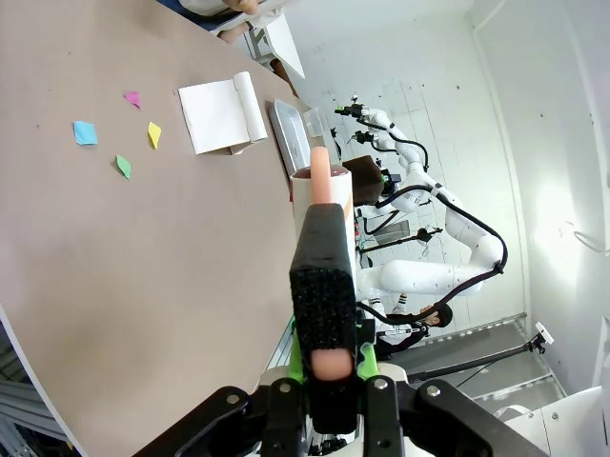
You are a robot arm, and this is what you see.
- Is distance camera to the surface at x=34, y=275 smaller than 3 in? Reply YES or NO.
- NO
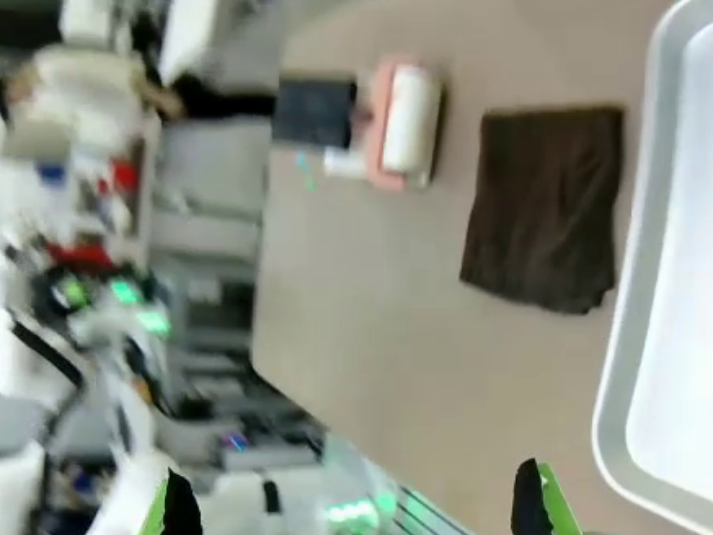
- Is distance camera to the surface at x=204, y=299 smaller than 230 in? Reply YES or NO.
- YES
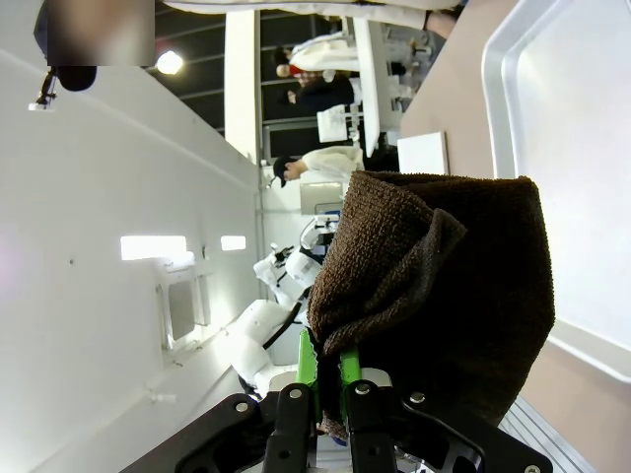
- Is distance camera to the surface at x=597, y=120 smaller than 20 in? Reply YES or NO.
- YES
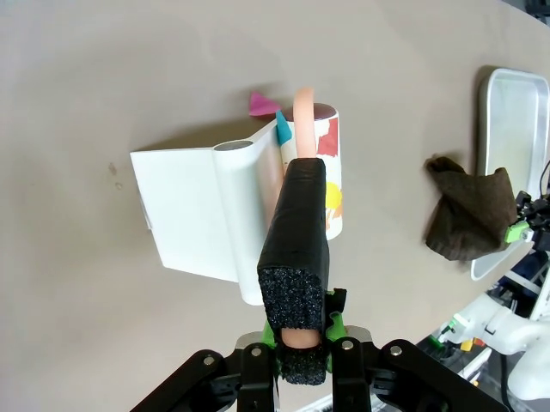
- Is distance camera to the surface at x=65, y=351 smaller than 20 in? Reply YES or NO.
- YES
